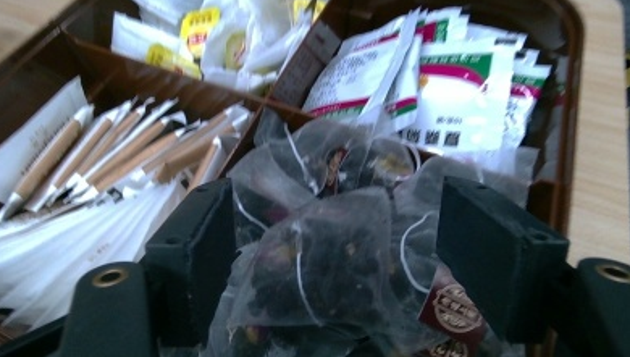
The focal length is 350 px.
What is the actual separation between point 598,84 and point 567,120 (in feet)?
0.417

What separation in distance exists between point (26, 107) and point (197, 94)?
89 mm

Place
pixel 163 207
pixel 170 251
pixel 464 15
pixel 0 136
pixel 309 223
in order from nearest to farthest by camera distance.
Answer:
pixel 170 251
pixel 309 223
pixel 163 207
pixel 0 136
pixel 464 15

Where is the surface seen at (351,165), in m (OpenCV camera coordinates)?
(0.015, -0.005, 0.145)

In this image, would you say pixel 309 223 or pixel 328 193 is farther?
pixel 328 193

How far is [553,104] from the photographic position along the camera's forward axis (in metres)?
0.175

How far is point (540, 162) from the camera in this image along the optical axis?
158mm

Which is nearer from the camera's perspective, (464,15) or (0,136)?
(0,136)

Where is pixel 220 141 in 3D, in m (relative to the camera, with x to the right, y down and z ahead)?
(-0.041, -0.016, 0.152)

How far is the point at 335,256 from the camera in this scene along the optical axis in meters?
0.112

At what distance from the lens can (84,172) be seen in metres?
0.167

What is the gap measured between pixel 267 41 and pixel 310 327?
0.497 ft

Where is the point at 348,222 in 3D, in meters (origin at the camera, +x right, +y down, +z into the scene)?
(0.011, 0.014, 0.115)

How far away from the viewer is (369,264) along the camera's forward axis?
0.374 ft

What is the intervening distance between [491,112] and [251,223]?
0.400 feet

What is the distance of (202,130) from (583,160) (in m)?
0.215

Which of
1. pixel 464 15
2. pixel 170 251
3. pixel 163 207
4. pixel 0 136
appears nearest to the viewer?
pixel 170 251

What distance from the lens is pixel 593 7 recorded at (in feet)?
0.907

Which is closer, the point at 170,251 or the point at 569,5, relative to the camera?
the point at 170,251

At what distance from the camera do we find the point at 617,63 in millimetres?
246

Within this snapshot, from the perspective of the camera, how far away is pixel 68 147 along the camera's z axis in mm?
176

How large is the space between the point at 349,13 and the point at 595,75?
0.172m

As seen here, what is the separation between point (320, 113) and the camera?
7.38 inches
